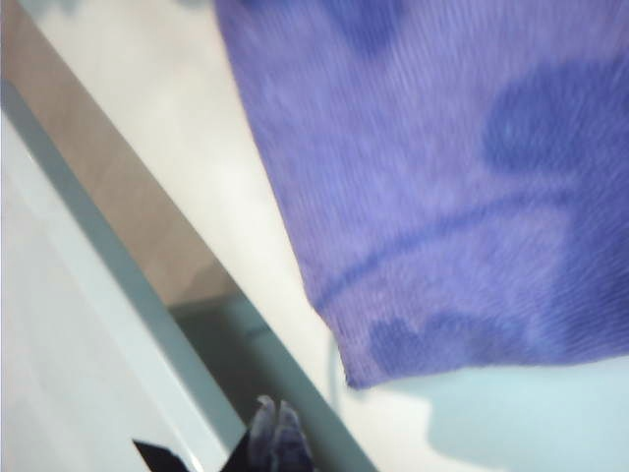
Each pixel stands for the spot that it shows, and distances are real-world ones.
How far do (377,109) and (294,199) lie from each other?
4.6 centimetres

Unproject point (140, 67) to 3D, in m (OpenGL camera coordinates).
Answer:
(-0.083, 0.077, -0.208)

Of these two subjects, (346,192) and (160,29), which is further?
(160,29)

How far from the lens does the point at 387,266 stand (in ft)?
0.493

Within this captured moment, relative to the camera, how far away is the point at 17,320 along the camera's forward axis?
11.94 inches

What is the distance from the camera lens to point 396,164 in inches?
5.72

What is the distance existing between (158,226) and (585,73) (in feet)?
0.647

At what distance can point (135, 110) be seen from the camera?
215 mm

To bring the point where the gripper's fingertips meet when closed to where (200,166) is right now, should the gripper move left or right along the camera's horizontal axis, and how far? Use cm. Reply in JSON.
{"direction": "left", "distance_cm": 4.5}

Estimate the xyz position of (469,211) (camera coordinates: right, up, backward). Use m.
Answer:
(0.046, 0.007, -0.138)

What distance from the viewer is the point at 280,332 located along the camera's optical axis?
19.6cm

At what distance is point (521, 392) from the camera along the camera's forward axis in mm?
153

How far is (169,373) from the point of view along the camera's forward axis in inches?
9.75

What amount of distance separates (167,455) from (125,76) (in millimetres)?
200

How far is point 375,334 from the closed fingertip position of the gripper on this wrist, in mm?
71

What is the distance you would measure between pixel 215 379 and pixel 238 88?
15.8cm

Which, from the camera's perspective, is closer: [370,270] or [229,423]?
[370,270]

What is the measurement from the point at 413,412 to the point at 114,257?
19.3cm

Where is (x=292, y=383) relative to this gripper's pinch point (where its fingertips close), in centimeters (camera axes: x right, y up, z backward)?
(-0.4, -3.0, -10.7)

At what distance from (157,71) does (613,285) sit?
0.195 metres

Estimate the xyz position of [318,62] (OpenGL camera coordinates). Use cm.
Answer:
(0.0, 5.7, -14.9)

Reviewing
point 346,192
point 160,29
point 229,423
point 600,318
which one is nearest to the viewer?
point 600,318

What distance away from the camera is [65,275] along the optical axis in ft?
0.888

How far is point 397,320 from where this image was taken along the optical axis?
0.506 feet

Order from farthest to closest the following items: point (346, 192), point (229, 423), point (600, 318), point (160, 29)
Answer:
point (229, 423), point (160, 29), point (346, 192), point (600, 318)

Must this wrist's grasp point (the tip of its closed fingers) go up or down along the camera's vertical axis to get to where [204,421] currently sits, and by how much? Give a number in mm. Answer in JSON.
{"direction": "down", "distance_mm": 62}
